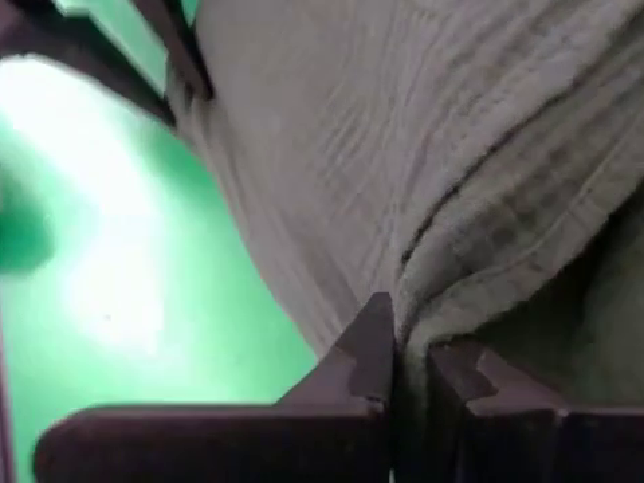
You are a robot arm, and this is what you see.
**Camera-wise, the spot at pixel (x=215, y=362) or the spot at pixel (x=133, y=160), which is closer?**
The spot at pixel (x=215, y=362)

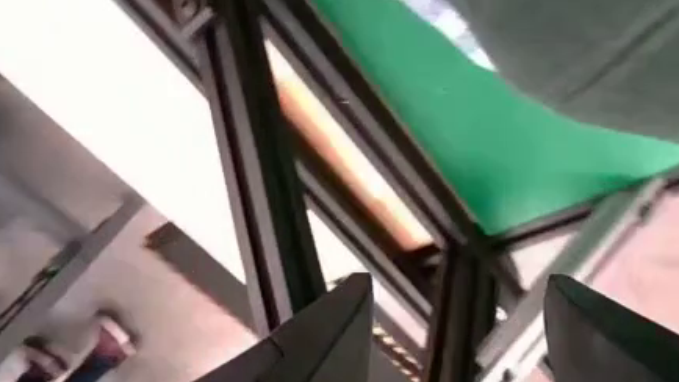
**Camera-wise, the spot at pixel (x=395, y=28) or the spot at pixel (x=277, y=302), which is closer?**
The spot at pixel (x=277, y=302)

